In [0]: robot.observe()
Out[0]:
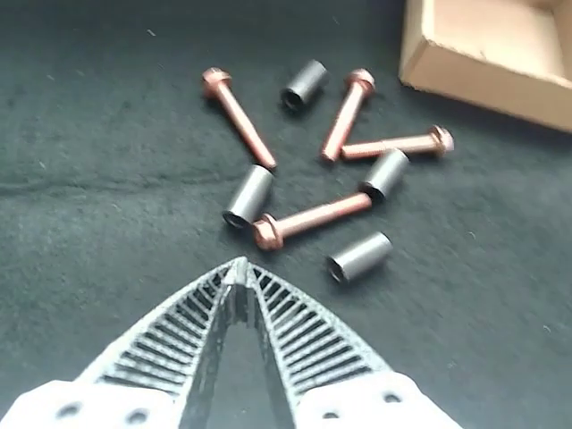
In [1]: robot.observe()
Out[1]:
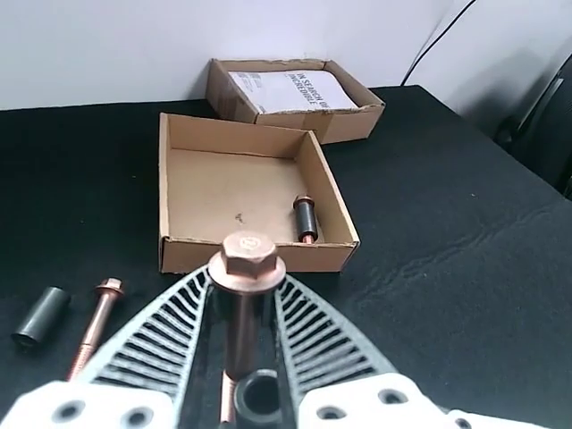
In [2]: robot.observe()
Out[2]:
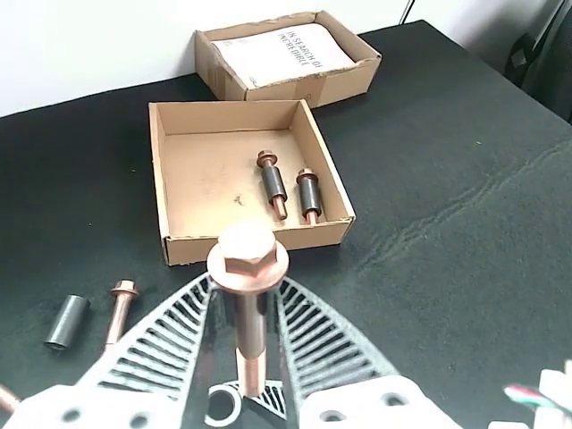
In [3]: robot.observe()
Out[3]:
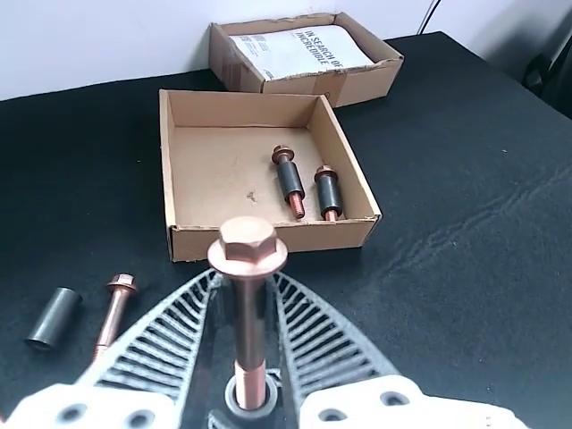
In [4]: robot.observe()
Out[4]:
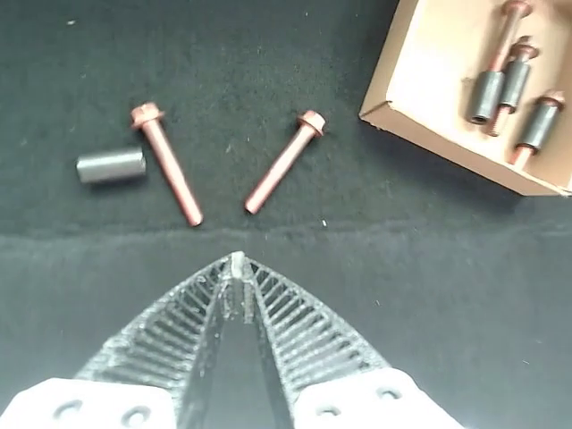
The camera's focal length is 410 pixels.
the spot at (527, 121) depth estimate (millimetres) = 278
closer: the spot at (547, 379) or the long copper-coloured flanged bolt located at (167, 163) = long copper-coloured flanged bolt located at (167, 163)
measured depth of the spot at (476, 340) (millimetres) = 273
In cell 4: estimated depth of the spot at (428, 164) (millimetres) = 267
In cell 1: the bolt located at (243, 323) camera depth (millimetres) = 116
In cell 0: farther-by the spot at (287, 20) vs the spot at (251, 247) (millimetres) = 88
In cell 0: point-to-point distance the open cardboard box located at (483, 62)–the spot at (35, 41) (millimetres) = 288
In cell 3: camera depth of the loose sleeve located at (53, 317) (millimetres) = 232
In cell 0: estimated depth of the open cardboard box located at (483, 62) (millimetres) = 273
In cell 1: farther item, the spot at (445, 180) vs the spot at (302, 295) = spot at (445, 180)
